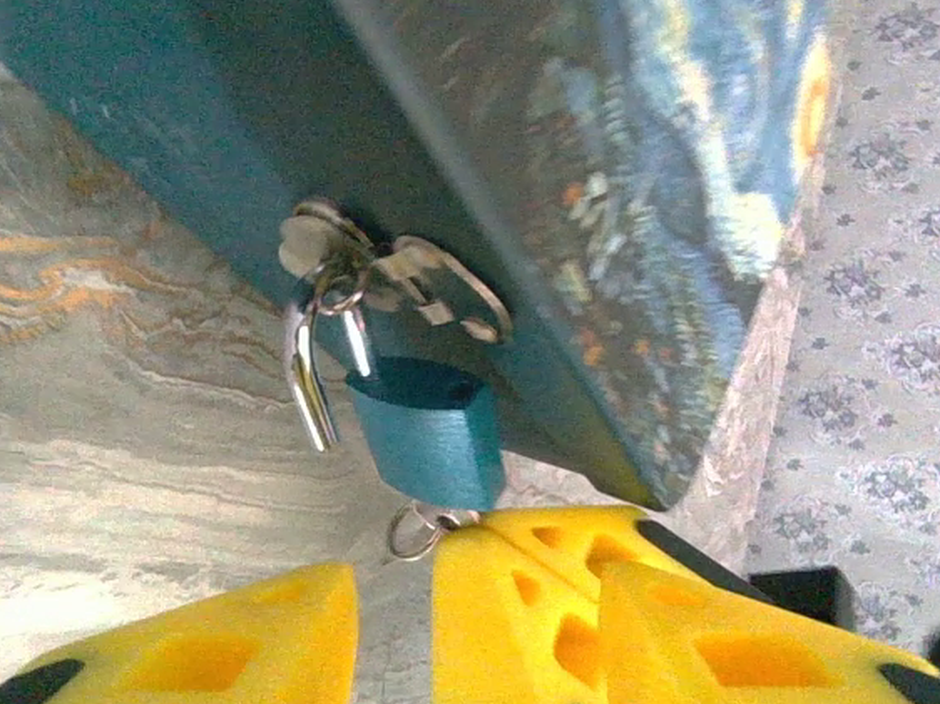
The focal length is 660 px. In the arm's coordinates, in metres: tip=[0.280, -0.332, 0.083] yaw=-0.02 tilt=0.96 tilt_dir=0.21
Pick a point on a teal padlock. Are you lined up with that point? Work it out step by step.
Teal padlock: pixel (427, 432)
Spot straight below the gripper: (202, 477)
Error right in the image ≈ 0.008 m
Error up in the image ≈ 0.019 m
Image right, in the arm's axes = (cos(yaw), sin(yaw)) = (cos(-0.02), sin(-0.02)) = (1.000, -0.020)
Image up, in the arm's axes = (-sin(yaw), cos(yaw)) = (0.020, 1.000)
Move = error right * image right + error up * image up = 0.008 * (1.000, -0.020) + 0.019 * (0.020, 1.000) = (0.008, 0.019) m
Goal = tip + move = (0.280, -0.332) + (0.008, 0.019) = (0.288, -0.313) m
Length of the move = sqrt(0.008^2 + 0.019^2) = 0.021 m
Lined up (within 0.02 m)? 0.021 >= 0.02, so no
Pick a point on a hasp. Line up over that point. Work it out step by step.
Hasp: pixel (402, 276)
Spot straight below the gripper: (202, 477)
Error right in the image ≈ -0.002 m
Error up in the image ≈ 0.045 m
Image right, in the arm's axes = (cos(yaw), sin(yaw)) = (cos(-0.02), sin(-0.02)) = (1.000, -0.020)
Image up, in the arm's axes = (-sin(yaw), cos(yaw)) = (0.020, 1.000)
Move = error right * image right + error up * image up = -0.002 * (1.000, -0.020) + 0.045 * (0.020, 1.000) = (-0.001, 0.045) m
Goal = tip + move = (0.280, -0.332) + (-0.001, 0.045) = (0.279, -0.287) m
Length of the move = sqrt((-0.001)^2 + 0.045^2) = 0.045 m
Lined up before moving (within 0.02 m)? 0.045 >= 0.02, so no
